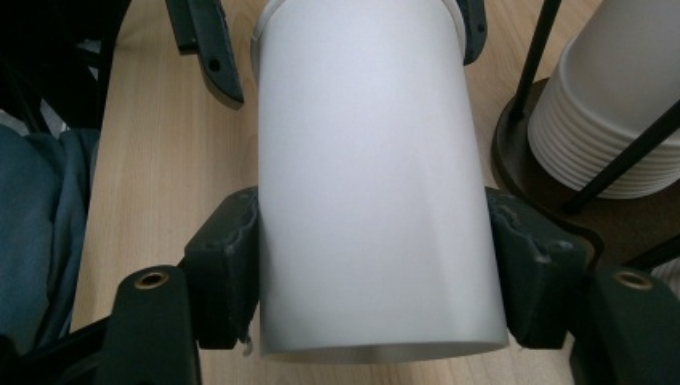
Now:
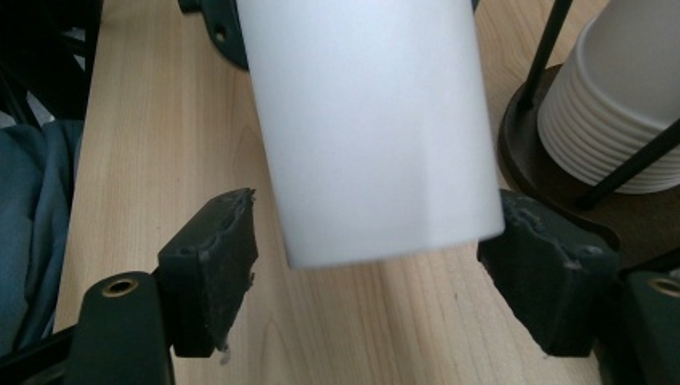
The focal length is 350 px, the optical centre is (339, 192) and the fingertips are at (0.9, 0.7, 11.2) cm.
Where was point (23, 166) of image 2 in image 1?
[43, 172]
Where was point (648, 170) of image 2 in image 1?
[627, 177]
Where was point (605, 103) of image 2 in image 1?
[585, 115]
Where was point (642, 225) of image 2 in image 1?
[625, 228]
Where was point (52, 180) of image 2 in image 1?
[70, 185]
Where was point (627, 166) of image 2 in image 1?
[606, 172]
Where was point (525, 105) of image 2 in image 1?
[516, 115]
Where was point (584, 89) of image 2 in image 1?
[567, 102]
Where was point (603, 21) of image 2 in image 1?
[586, 36]
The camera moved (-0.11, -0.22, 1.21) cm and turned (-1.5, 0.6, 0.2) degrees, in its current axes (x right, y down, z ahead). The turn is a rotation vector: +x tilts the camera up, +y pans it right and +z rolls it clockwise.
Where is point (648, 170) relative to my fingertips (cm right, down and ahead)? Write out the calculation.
In image 1: (627, 177)
Lens distortion: small
With the camera's turn undone = (627, 177) rotated by (1.5, -0.6, -0.2) degrees = (621, 167)
Shift in x = 621 − 648 = -27 px
Pixels from centre = 621 − 339 = 282 px
Depth = (focal length × move right − pixels from centre × move ahead) / shift = (350 × (-0.11) − 282 × 1.21) / (-27) = (-38.5 − 341.22) / (-27) = -379.72 / (-27) = 14.1 cm
Right of the camera ≈ 12.6 cm
Down from the camera ≈ -0.9 cm
From the fingertips = (right, down, depth) − fingertips = (12.6, -0.9, 14.1) − (0.9, 0.7, 11.2) = (11.7, -1.6, 2.9) cm
Between the fingers? no
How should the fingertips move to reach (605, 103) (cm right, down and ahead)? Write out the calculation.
In image 1: (585, 115)
Lens distortion: small
With the camera's turn undone = (585, 115) rotated by (1.5, -0.6, -0.2) degrees = (581, 105)
Shift in x = 581 − 605 = -24 px
Pixels from centre = 581 − 339 = 242 px
Depth = (focal length × move right − pixels from centre × move ahead) / shift = (350 × (-0.11) − 242 × 1.21) / (-24) = (-38.5 − 292.82) / (-24) = -331.32 / (-24) = 13.8 cm
Right of the camera = (x − centre x) × depth / focal length = (605 − 339) × 13.8 / 350 = 10.5 cm
Down from the camera = (y − centre y) × depth / focal length = (103 − 192) × 13.8 / 350 = -3.5 cm
From the fingertips = (right, down, depth) − fingertips = (10.5, -3.5, 13.8) − (0.9, 0.7, 11.2) = (9.6, -4.2, 2.6) cm
Between the fingers? no
